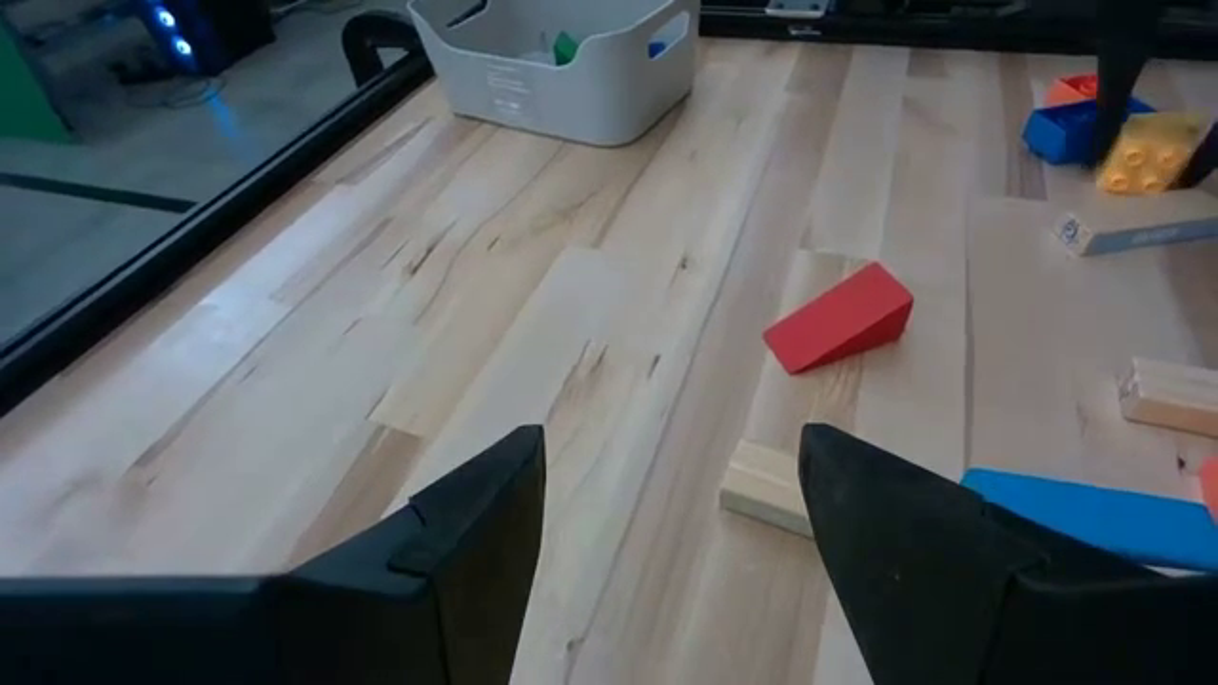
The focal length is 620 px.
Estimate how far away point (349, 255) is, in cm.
38.2
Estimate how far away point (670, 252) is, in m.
0.357
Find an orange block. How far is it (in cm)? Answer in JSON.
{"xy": [851, 320], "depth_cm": 28.5}
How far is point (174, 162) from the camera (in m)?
2.288
